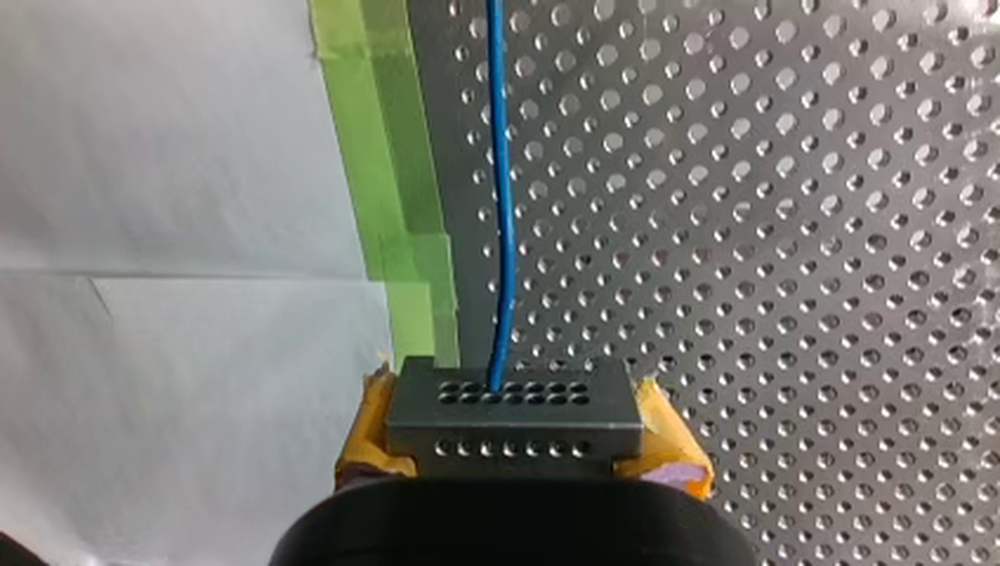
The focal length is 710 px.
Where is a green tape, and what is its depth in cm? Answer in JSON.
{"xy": [359, 27], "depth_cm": 35.6}
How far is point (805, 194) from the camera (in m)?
0.342
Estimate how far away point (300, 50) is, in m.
0.367
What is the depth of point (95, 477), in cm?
52.7
